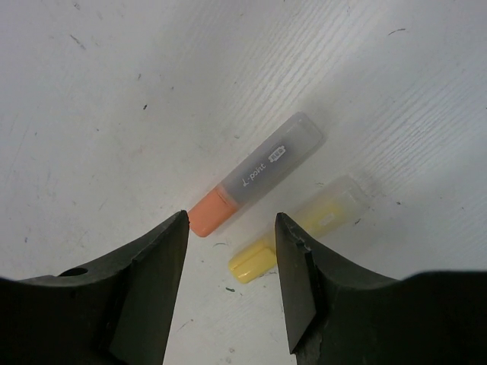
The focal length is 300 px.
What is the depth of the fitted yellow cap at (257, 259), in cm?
23.0
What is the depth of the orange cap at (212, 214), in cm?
22.3
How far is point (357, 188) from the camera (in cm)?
19.8
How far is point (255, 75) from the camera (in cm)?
19.3
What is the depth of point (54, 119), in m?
0.253
